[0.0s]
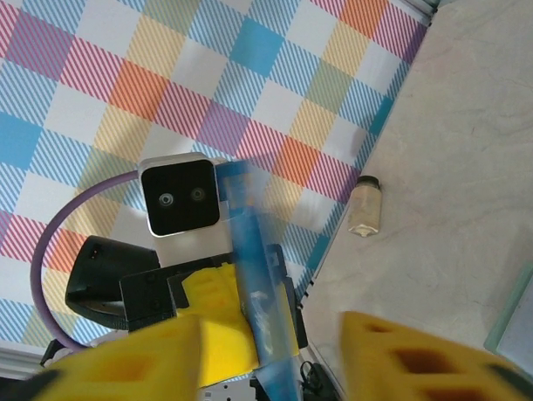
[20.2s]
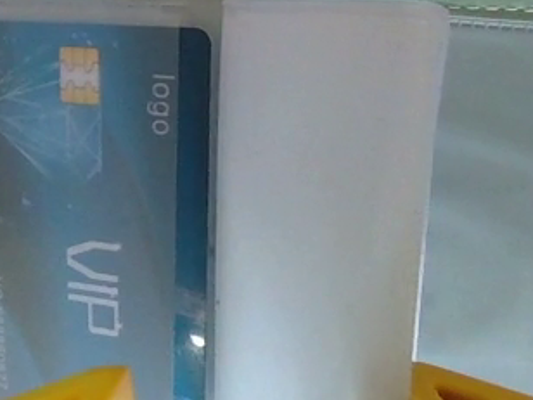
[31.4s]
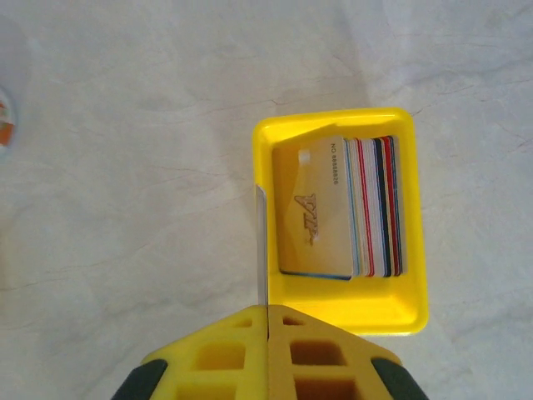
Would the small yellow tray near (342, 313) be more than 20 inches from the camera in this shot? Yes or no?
no

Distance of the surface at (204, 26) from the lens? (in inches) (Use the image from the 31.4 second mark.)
roughly 9.6 inches

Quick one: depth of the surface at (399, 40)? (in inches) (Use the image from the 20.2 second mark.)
roughly 3.3 inches

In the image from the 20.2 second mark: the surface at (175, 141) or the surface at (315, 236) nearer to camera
the surface at (315, 236)

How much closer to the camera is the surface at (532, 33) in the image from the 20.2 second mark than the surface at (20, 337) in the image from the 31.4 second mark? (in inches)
5.8 inches

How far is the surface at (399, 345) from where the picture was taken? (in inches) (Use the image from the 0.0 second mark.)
roughly 2.8 inches

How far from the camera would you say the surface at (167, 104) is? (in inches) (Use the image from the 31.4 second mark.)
roughly 9.7 inches

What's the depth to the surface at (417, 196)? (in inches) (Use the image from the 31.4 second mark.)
roughly 7.4 inches

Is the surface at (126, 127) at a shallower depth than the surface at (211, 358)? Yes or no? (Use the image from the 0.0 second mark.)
no

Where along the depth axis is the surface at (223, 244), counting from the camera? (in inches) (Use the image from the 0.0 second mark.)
roughly 8.3 inches

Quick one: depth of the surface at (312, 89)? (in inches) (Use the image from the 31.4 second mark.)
roughly 9.2 inches

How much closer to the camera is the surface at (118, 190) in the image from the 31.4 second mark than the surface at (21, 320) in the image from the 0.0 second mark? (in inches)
17.1 inches

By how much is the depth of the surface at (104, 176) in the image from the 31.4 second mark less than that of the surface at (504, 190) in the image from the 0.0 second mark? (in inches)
6.6 inches

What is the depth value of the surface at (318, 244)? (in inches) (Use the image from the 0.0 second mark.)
roughly 32.5 inches

